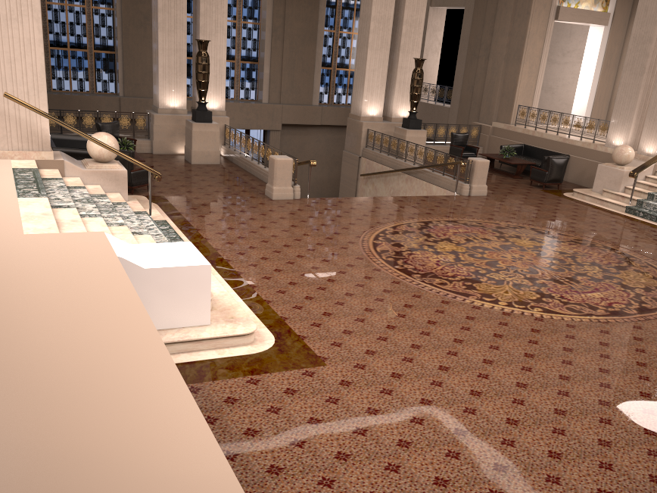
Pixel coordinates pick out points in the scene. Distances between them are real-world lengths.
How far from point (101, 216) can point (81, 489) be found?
6011mm

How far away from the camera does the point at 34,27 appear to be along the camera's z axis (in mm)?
9853

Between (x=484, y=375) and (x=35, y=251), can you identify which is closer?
(x=35, y=251)

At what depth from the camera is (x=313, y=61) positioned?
84.3ft

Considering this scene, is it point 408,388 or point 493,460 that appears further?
point 408,388

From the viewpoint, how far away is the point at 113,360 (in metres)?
4.28

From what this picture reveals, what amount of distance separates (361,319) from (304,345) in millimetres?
1073

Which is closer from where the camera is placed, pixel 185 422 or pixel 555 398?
pixel 185 422

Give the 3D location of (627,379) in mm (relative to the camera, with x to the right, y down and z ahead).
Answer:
(3124, 1391, 6868)

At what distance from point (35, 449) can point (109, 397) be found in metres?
0.60

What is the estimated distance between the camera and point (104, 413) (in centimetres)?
367

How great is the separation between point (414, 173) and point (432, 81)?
32.2 feet

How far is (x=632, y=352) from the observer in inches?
298

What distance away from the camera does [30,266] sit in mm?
5839

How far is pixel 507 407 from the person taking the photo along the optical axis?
6.09 m

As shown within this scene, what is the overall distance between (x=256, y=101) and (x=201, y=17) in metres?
8.80

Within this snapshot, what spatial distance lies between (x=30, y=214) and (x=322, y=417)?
4090 mm

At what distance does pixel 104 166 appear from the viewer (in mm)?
10870

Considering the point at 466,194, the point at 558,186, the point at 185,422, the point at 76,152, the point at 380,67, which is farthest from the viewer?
the point at 380,67

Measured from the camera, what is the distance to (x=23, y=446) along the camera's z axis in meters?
3.31

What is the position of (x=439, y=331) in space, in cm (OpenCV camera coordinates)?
(129, 99, 769)

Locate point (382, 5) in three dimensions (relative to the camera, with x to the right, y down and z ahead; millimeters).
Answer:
(1482, -6542, 19007)

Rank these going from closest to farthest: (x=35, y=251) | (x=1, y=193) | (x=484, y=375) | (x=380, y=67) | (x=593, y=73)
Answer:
(x=35, y=251) < (x=484, y=375) < (x=1, y=193) < (x=380, y=67) < (x=593, y=73)
